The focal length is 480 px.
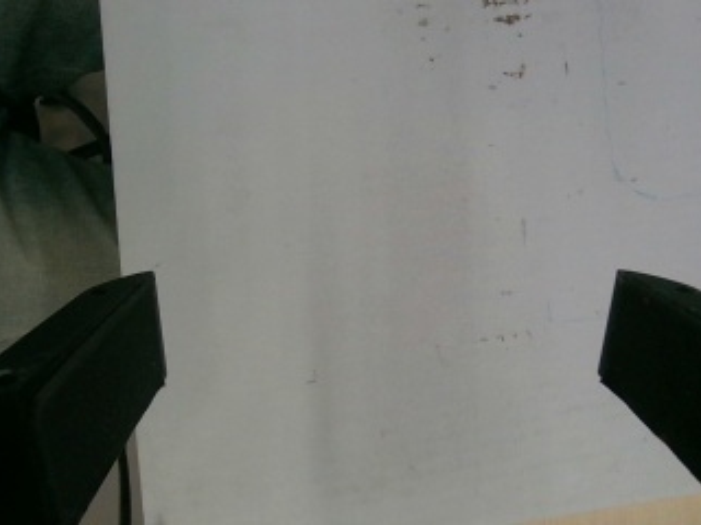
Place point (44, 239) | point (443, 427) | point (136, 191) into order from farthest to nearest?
point (44, 239) > point (443, 427) > point (136, 191)

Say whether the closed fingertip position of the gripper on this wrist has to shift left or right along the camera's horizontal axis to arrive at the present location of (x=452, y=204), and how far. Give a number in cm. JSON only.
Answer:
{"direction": "right", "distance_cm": 5.5}

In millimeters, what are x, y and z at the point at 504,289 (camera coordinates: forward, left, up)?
(294, -94, -17)

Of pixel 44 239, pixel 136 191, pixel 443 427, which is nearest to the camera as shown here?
pixel 136 191

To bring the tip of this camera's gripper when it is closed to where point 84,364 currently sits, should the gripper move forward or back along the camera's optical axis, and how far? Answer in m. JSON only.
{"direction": "back", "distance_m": 0.044}

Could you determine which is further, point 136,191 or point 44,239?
point 44,239

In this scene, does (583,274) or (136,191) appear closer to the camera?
(136,191)

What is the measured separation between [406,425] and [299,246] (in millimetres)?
124

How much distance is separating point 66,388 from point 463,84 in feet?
0.917

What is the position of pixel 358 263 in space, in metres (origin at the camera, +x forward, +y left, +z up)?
(0.279, -0.004, -0.001)

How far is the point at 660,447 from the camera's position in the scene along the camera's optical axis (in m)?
0.310

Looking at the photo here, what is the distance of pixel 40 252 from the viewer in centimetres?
34.0

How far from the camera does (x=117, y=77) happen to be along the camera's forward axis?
25.7 centimetres

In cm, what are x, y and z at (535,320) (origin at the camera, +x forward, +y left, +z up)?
(29.7, -11.4, -3.6)

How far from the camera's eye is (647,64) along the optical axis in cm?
30.9

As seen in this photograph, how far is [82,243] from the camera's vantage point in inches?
13.78

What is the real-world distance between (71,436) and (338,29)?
26.8cm

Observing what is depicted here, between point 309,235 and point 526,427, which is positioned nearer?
point 309,235

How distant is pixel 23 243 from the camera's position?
0.337 m

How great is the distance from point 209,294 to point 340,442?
0.115m

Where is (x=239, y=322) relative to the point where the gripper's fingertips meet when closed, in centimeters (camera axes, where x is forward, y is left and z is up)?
(15.6, 6.9, -2.8)

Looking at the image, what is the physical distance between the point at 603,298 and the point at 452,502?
158 mm

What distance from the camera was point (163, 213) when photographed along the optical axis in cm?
26.2

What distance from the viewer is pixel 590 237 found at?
0.995ft

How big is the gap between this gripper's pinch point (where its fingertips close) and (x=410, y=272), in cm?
17.4

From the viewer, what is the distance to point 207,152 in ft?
0.872

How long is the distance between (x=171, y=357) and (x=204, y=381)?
23 millimetres
